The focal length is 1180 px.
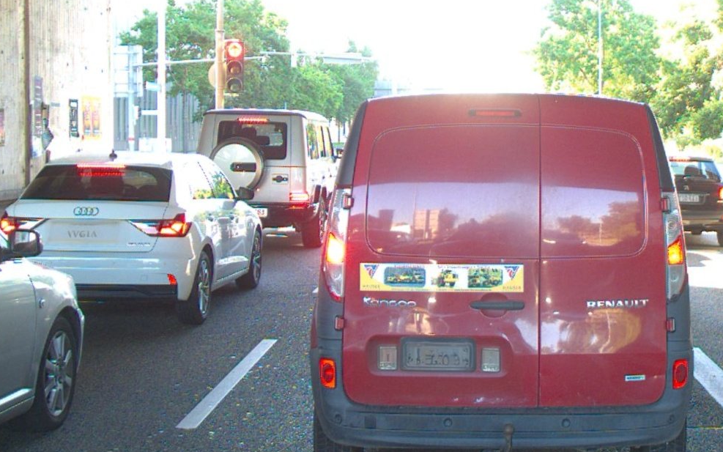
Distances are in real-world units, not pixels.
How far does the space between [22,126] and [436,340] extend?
12.9 meters

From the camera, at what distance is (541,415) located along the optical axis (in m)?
5.03

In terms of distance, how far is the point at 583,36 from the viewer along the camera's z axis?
241 ft

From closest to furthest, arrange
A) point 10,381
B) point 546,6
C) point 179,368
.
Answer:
point 10,381 → point 179,368 → point 546,6

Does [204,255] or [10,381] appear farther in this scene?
[204,255]

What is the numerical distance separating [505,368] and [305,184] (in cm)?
1235

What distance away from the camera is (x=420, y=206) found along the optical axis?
16.7 feet

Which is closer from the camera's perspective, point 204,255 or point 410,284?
point 410,284

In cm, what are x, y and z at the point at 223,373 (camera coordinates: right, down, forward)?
(-93, 96, 834)

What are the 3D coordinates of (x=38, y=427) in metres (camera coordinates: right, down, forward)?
(-1.67, 1.00, 6.52)

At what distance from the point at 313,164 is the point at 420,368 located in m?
12.6

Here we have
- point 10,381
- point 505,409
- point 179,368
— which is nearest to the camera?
point 505,409

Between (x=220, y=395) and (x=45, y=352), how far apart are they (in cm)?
156

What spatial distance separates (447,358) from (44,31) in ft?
45.1

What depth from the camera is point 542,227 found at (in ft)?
16.5

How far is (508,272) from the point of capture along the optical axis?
16.5 ft

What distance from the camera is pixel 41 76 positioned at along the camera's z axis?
17474 millimetres

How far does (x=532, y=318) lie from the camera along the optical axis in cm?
501

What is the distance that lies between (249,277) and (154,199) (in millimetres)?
2886

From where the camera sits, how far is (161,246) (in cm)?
999

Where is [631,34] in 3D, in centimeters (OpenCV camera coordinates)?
(1643, -1117, 7064)

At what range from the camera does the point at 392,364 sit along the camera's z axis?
5.07 metres
